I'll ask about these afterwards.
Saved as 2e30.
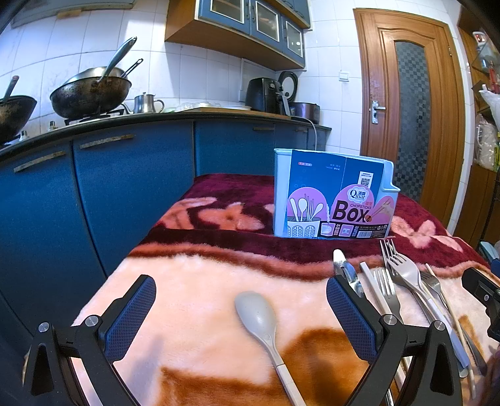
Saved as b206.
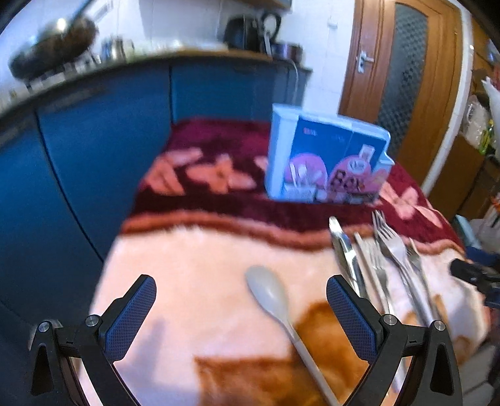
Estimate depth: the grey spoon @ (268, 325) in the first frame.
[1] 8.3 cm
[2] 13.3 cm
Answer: [2]
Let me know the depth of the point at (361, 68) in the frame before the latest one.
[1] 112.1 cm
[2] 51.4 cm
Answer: [1]
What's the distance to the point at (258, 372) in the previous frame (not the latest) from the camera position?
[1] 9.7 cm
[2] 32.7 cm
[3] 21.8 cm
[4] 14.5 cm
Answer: [1]
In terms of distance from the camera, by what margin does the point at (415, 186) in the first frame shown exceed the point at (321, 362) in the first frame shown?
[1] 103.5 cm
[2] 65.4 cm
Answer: [1]
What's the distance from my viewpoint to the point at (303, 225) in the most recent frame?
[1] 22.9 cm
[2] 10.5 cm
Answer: [1]
